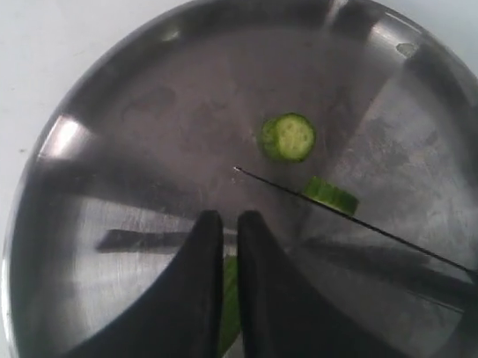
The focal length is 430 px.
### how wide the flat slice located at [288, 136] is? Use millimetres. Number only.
29

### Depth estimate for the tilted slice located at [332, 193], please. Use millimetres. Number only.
226

